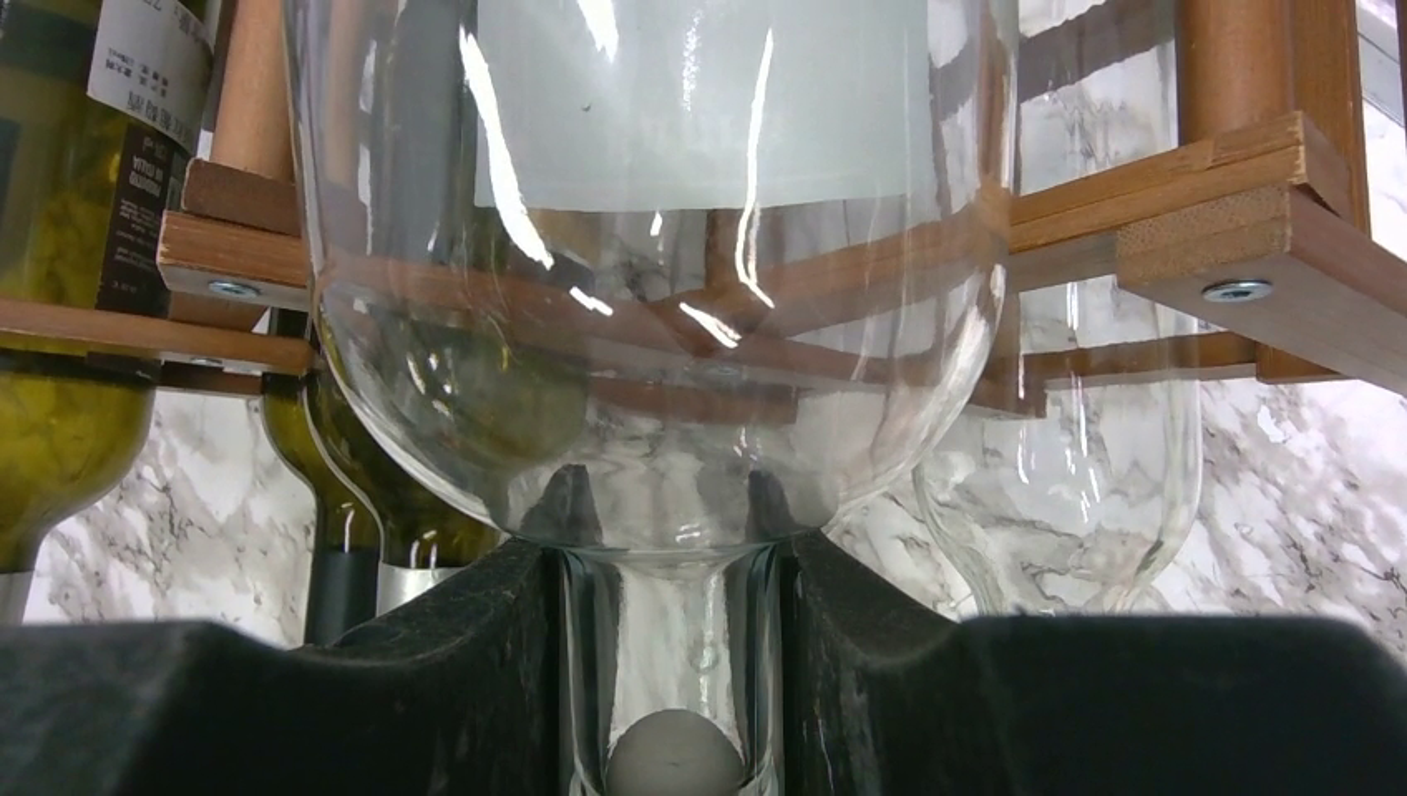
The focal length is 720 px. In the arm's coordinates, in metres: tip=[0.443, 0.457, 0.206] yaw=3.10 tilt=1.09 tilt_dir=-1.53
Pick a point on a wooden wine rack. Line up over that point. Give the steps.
Wooden wine rack: at (1243, 206)
Where the gripper would land: (682, 493)
Offset right in the image ≈ 0.082 m
Offset up in the image ≈ 0.028 m
Image right, in the arm's axes = (cos(yaw), sin(yaw)) = (cos(3.10), sin(3.10)) = (-0.999, 0.042)
Image up, in the arm's axes = (-sin(yaw), cos(yaw)) = (-0.042, -0.999)
Move = offset right × image right + offset up × image up = 0.082 × (-0.999, 0.042) + 0.028 × (-0.042, -0.999) = (-0.083, -0.025) m
Goal = tip + move = (0.443, 0.457) + (-0.083, -0.025) = (0.360, 0.432) m
Distance to move = √((-0.083)² + (-0.025)²) = 0.087 m
Lined up before the move (within 0.02 m)? 0.087 ≥ 0.02, so no
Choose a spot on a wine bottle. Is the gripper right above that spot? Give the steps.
Wine bottle: at (105, 62)
Where the gripper would land: (682, 493)
Offset right in the image ≈ -0.182 m
Offset up in the image ≈ 0.137 m
Image right, in the arm's axes = (cos(yaw), sin(yaw)) = (cos(3.10), sin(3.10)) = (-0.999, 0.042)
Image up, in the arm's axes = (-sin(yaw), cos(yaw)) = (-0.042, -0.999)
Move = offset right × image right + offset up × image up = -0.182 × (-0.999, 0.042) + 0.137 × (-0.042, -0.999) = (0.176, -0.145) m
Goal = tip + move = (0.443, 0.457) + (0.176, -0.145) = (0.619, 0.312) m
Distance to move = √(0.176² + (-0.145)²) = 0.228 m
Lined up (within 0.02 m)? 0.228 ≥ 0.02, so no
